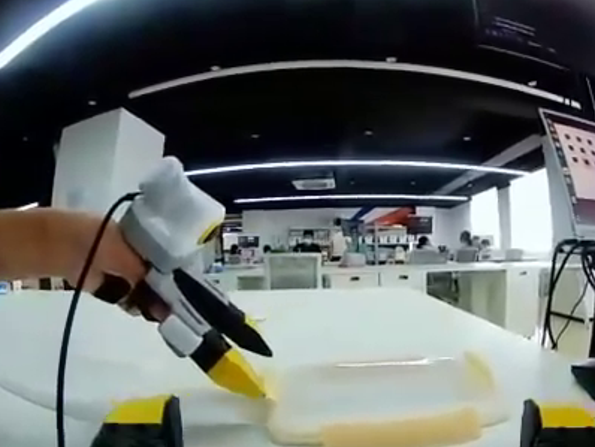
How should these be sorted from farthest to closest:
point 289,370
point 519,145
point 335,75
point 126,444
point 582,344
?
point 519,145 → point 335,75 → point 582,344 → point 289,370 → point 126,444

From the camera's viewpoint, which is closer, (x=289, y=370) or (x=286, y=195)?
(x=289, y=370)

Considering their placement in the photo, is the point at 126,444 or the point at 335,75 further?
the point at 335,75

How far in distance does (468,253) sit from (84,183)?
4.77 m

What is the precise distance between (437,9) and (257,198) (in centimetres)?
391.8

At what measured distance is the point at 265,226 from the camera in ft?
16.93

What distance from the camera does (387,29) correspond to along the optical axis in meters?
2.23

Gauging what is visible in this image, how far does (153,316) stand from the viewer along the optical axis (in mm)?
228

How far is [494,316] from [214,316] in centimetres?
297.3

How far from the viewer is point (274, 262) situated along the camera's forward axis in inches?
94.02

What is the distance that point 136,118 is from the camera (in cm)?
320.5

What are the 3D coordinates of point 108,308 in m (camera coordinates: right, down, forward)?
(-0.571, 0.224, 0.793)

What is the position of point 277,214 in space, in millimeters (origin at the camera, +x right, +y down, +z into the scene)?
(-329, -149, 5157)

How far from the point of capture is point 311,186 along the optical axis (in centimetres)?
503.9

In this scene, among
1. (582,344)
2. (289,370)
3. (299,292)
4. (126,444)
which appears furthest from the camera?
(582,344)

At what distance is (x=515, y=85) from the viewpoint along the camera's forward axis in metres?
2.40

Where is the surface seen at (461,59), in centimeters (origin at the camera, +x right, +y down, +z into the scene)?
(145.6, -164.3, 243.6)

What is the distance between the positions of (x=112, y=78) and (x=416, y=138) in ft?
12.82

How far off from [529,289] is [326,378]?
2836mm

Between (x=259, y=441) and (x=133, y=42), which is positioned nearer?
(x=259, y=441)

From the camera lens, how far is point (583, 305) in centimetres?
231.7

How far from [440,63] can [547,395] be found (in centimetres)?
316.3

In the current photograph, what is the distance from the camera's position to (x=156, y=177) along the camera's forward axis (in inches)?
8.43
